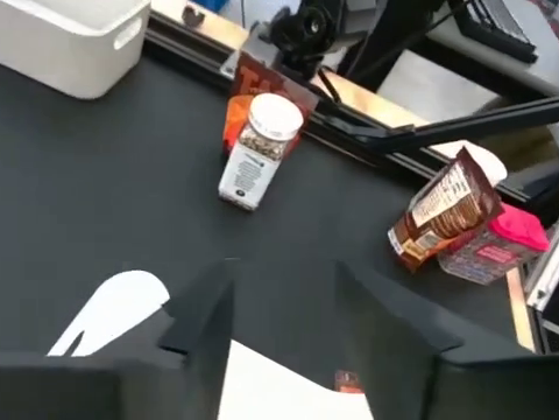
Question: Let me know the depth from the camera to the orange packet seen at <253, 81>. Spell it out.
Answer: Thirty-four centimetres

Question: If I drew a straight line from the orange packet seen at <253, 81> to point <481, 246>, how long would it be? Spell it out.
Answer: Twenty-seven centimetres

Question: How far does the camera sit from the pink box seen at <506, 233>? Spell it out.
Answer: Thirty-seven centimetres

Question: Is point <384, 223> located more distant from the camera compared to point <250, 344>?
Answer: Yes

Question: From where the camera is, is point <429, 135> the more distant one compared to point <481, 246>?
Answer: Yes

